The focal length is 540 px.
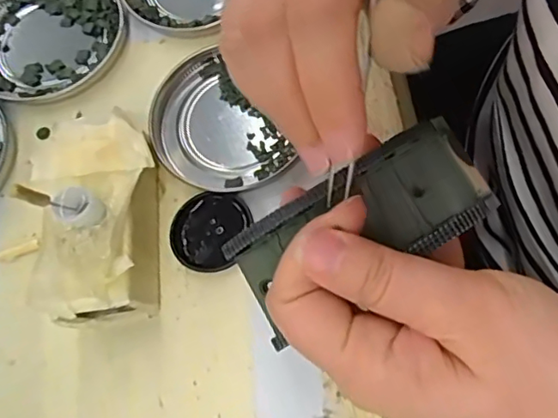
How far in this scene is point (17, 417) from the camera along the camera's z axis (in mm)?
260

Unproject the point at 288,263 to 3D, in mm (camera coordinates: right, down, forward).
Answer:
(5, 17, 191)

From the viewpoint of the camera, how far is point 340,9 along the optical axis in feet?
0.430

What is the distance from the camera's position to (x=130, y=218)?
0.241 meters

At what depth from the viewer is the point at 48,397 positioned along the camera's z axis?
260mm

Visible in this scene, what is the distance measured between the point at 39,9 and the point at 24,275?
0.145 metres

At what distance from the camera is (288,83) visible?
152mm

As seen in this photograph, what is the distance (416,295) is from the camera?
6.57 inches

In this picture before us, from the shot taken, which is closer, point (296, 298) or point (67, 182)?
point (296, 298)

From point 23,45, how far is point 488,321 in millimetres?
281

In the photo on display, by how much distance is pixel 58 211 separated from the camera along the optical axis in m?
0.229

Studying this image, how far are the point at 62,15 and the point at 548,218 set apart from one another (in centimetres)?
28.5

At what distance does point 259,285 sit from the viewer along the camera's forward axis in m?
0.212

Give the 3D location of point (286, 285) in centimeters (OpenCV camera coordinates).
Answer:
(0.4, 2.4, 18.9)

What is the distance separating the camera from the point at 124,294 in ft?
0.769

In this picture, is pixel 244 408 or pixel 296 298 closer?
pixel 296 298

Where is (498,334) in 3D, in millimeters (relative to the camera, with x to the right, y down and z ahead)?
(63, 36, 154)

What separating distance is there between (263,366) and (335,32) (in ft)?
0.525

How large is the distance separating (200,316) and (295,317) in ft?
0.272

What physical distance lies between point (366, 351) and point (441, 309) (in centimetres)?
2.7

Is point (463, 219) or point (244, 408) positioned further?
point (244, 408)
